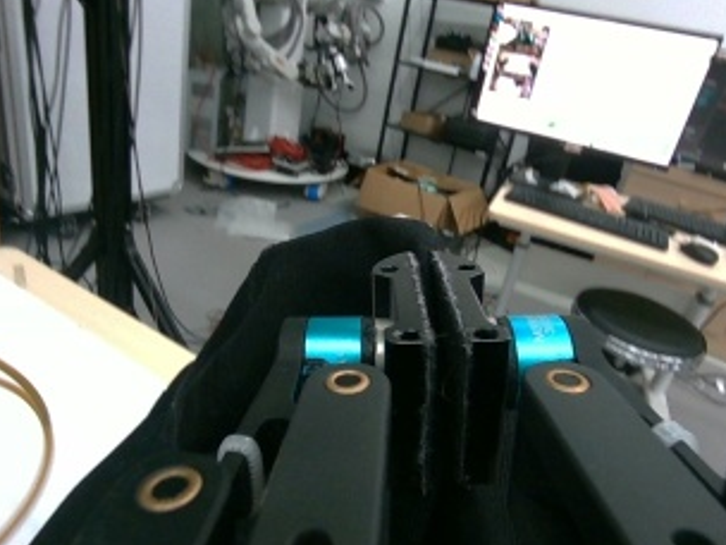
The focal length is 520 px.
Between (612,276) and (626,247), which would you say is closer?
(626,247)

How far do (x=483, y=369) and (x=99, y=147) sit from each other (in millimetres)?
1568

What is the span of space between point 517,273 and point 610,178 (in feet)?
2.070

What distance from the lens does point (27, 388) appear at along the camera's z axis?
1.731ft

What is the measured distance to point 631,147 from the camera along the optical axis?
1505 millimetres

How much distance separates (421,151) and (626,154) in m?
2.026

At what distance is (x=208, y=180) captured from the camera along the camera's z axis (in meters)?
3.072

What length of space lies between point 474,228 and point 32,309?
2.403 meters

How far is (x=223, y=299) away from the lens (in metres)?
1.998

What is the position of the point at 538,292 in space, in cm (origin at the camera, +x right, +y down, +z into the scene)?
(84.6, 9.7, 249.1)

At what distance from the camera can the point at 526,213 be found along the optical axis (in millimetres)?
1392

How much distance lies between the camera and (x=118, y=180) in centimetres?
145.2

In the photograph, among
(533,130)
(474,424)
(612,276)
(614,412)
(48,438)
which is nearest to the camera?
(614,412)

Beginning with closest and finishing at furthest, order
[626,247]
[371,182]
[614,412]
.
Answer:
1. [614,412]
2. [626,247]
3. [371,182]

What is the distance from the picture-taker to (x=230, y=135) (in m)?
3.230

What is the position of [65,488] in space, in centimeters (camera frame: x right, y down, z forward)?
(-24.9, 18.1, 43.7)

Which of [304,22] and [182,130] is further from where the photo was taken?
[304,22]

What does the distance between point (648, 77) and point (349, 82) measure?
1.989 metres

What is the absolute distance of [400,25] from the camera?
128.66 inches

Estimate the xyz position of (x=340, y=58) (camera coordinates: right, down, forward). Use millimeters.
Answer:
(-134, -1270, 3069)

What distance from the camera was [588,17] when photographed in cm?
143.1

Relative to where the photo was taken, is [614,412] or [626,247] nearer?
[614,412]

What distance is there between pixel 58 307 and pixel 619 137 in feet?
4.887
